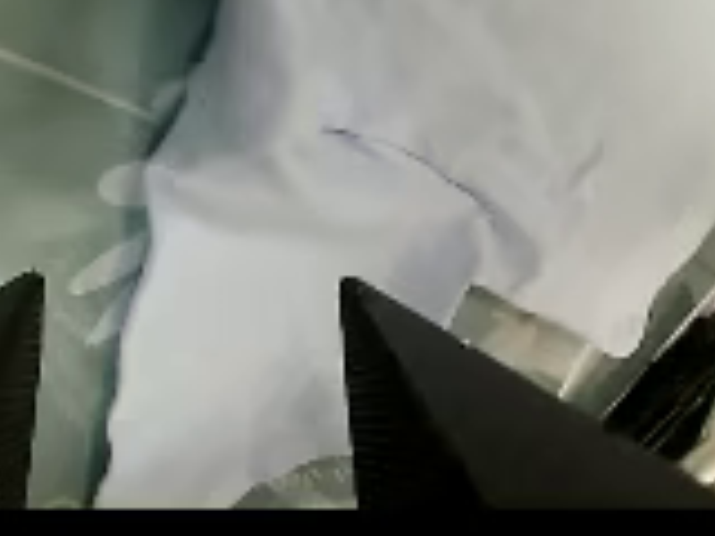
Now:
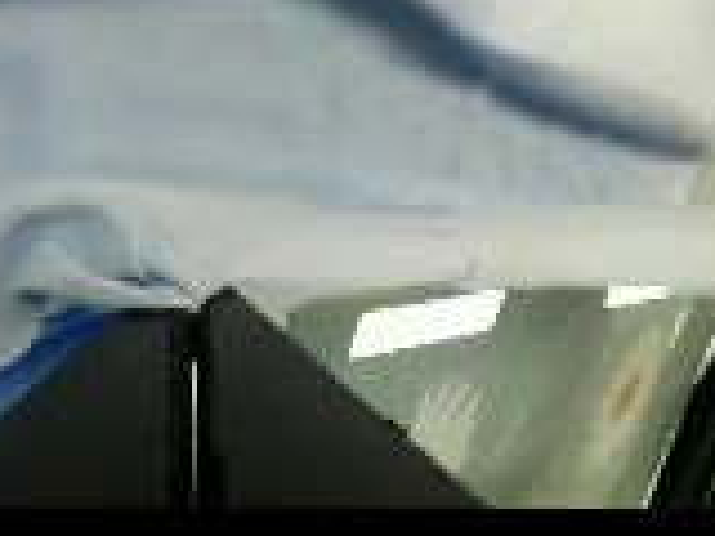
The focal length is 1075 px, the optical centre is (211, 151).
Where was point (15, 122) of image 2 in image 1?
out of view
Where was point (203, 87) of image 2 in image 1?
out of view
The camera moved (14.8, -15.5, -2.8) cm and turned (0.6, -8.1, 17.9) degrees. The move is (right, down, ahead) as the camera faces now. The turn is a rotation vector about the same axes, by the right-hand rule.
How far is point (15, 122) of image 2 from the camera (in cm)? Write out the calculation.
In image 1: out of view, so can't triangulate
Depth by eye ≈ 26.1 cm
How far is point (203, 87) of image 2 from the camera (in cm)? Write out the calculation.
In image 1: out of view, so can't triangulate
Depth by eye ≈ 30.7 cm
